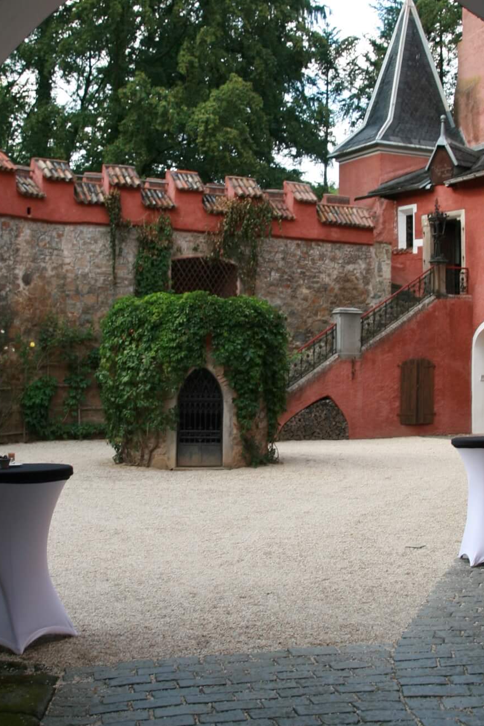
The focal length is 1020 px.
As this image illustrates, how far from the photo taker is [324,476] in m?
13.6

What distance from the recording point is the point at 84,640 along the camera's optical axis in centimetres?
562

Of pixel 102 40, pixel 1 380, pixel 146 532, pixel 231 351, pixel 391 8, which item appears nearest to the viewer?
pixel 146 532

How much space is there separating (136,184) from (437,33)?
1650cm

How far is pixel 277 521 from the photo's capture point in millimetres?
9941

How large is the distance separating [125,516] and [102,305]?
9.67m

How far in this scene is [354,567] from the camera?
7610mm

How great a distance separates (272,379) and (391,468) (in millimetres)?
2178

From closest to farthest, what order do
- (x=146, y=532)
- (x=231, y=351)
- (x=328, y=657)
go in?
1. (x=328, y=657)
2. (x=146, y=532)
3. (x=231, y=351)

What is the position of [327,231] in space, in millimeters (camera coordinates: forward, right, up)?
(21825, 1840, 2816)

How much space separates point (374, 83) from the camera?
34471 mm

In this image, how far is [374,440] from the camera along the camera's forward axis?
1937 cm

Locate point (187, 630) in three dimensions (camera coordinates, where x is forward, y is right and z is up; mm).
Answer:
(5784, -306, -1507)

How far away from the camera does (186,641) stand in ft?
18.2

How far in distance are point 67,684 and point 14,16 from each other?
9.79 feet

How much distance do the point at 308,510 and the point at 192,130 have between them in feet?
52.3

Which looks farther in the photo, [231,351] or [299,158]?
[299,158]

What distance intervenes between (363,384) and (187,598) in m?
13.4

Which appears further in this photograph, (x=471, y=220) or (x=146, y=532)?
(x=471, y=220)

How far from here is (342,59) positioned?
34742 millimetres

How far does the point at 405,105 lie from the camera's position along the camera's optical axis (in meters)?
27.3

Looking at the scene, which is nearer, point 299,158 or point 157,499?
point 157,499

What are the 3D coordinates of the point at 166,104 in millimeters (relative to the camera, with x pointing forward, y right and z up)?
(24531, -1786, 6177)
